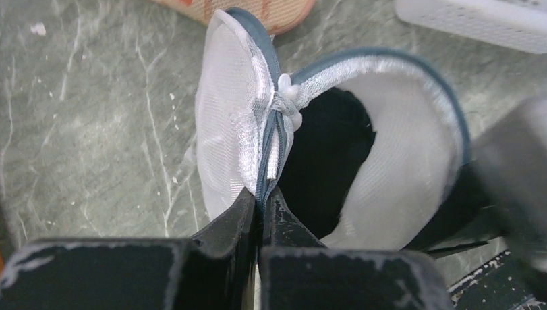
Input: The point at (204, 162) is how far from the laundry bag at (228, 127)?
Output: Around 0.035 meters
